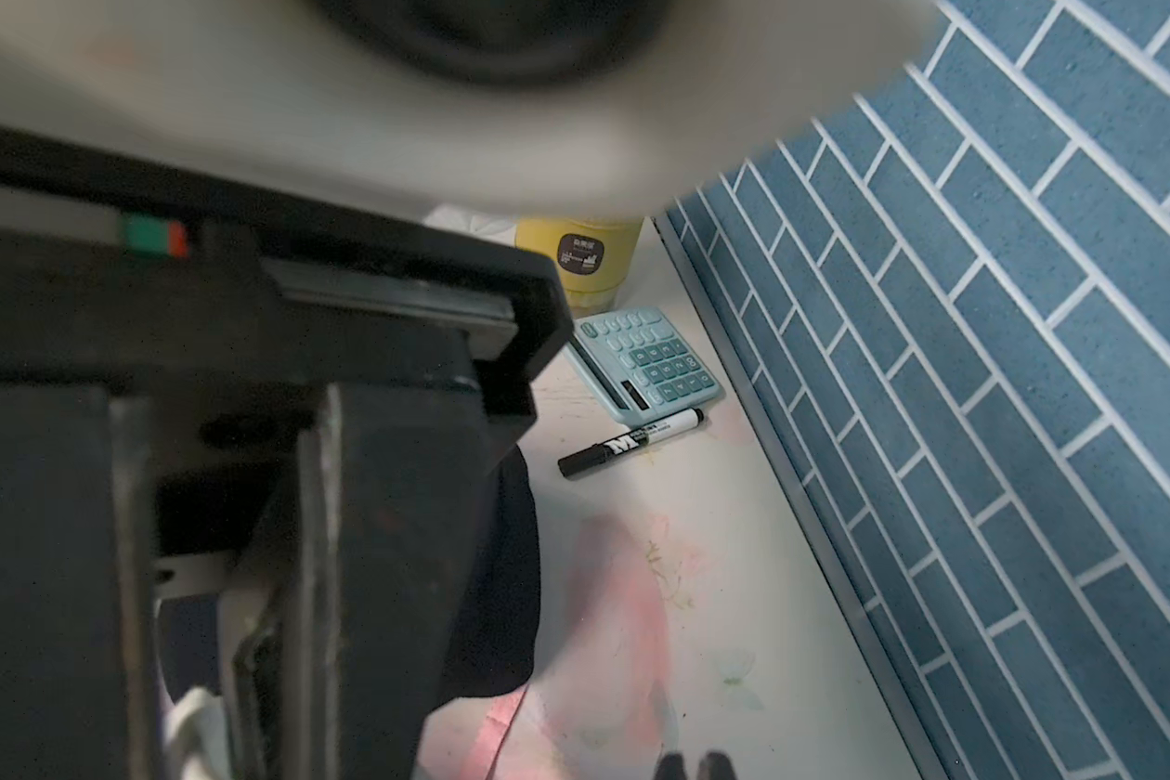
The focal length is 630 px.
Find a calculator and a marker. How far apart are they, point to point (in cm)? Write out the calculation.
Calculator: at (641, 369), depth ~ 59.9 cm
Marker: at (690, 419), depth ~ 59.1 cm
Difference in the image plane ~ 6.5 cm
Depth difference = 59.9 - 59.1 = 0.8 cm
Straight-line distance = sqrt(difference in the image plane**2 + depth difference**2) = sqrt(6.5**2 + 0.8**2) = 6.5 cm
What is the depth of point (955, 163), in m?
0.431
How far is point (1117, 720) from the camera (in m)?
0.378
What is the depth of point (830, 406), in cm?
56.9
